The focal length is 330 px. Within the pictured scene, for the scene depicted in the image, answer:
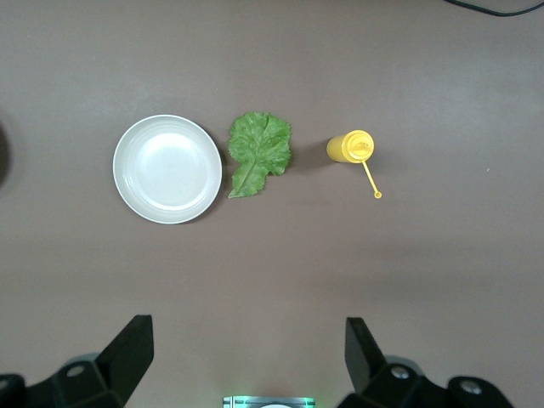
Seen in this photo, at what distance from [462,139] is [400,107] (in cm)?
13.4

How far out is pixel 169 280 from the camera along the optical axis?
2.151ft

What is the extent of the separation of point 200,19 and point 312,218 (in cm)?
41.6

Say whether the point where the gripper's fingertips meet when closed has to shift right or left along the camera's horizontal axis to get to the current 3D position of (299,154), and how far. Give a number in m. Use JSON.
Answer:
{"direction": "right", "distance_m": 0.059}

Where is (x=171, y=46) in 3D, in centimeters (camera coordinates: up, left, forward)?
(28.7, 18.5, 58.9)

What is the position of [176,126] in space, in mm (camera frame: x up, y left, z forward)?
(144, 178, 600)

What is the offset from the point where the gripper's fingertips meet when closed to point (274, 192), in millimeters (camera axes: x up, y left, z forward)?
(84, -11, 467)

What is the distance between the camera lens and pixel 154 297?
2.167 feet

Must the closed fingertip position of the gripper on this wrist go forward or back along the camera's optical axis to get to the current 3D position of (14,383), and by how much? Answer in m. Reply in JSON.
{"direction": "back", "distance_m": 0.063}

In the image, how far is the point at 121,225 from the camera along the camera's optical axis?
639 mm

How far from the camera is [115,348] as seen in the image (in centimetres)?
11.9

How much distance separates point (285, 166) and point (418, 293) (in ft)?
1.220

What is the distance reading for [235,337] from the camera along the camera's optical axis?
67.3cm

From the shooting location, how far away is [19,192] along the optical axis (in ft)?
2.062

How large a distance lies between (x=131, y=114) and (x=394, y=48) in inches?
19.54

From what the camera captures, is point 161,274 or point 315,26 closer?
point 315,26

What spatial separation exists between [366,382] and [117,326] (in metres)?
0.686

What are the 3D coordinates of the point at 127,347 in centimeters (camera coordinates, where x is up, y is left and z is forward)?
(-5.4, 5.5, 12.3)

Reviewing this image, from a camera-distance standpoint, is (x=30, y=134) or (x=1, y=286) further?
(x=1, y=286)

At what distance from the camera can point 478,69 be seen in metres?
0.593

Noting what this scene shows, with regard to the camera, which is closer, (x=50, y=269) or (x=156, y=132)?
(x=156, y=132)

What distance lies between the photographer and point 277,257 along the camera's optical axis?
648 mm

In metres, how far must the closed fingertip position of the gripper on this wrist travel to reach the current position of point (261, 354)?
0.573

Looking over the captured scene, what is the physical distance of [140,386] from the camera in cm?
69.0

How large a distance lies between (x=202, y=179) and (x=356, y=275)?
13.92 inches
